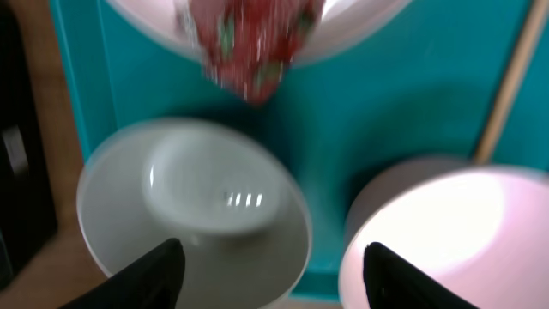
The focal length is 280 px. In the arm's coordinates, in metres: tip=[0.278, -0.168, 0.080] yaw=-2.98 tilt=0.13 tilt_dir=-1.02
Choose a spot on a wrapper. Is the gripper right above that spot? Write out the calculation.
Wrapper: pixel (250, 33)
Going straight down, the gripper lands at: (281, 164)
Offset right in the picture ≈ -0.013 m
Offset up in the picture ≈ 0.072 m
Picture right, in the arm's axes = (cos(yaw), sin(yaw)) = (cos(-2.98), sin(-2.98)) = (-0.987, -0.161)
Picture up, in the arm's axes = (-sin(yaw), cos(yaw)) = (0.161, -0.987)
Move = offset right · picture right + offset up · picture up = -0.013 · (-0.987, -0.161) + 0.072 · (0.161, -0.987) = (0.024, -0.069) m
Target = tip + move = (0.278, -0.168) + (0.024, -0.069) = (0.302, -0.237) m
Distance to move = √(0.024² + (-0.069)²) = 0.073 m
Lined up (within 0.02 m)? 0.073 ≥ 0.02, so no
